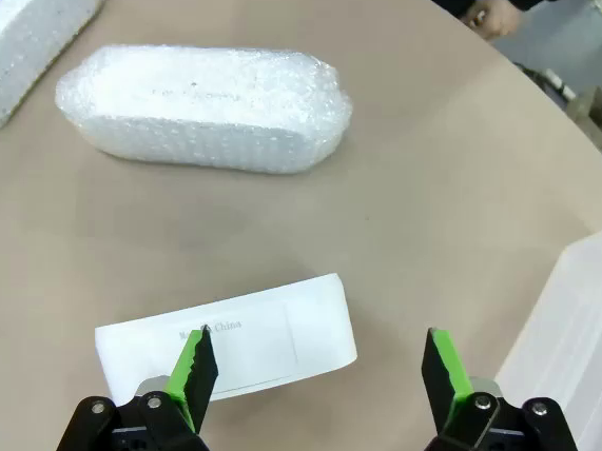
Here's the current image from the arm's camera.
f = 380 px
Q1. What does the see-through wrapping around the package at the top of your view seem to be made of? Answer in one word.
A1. Plastic

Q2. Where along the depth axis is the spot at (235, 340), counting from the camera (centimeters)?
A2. 17.5 cm

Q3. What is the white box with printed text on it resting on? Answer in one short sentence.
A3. It is resting on a beige tabletop.

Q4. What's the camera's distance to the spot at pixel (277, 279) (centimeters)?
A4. 25.3 cm

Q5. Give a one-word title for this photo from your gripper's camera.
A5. Packages

